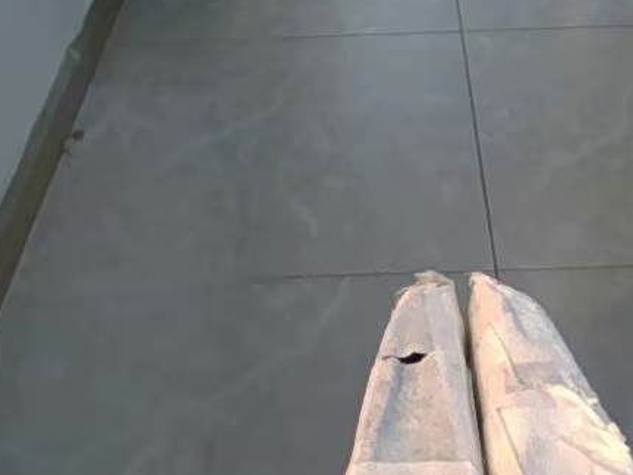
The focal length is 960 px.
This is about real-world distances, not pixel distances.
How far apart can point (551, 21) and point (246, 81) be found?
0.526 m

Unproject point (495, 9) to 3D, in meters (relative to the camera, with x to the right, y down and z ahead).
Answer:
(0.310, -0.386, 1.690)

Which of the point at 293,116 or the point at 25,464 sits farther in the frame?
the point at 293,116

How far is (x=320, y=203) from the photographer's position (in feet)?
4.232

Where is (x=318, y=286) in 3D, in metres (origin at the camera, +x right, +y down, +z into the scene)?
(0.004, 0.062, 1.161)

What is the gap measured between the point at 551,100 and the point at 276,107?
41.2 cm

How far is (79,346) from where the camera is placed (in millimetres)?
1108

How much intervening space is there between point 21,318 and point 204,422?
0.290 meters

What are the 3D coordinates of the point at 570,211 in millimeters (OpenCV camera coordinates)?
(330, -31, 1239)

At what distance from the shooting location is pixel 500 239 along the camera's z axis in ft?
3.942

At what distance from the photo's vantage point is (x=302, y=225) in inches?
49.51

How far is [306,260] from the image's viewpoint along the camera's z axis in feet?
3.930

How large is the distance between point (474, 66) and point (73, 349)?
2.588 ft

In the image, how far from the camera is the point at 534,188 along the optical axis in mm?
1280

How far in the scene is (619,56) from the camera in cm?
153.6

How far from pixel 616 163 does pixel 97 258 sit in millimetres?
702

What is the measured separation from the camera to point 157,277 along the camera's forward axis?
119.3cm

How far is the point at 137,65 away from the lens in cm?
162.0

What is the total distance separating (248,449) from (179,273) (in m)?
0.303
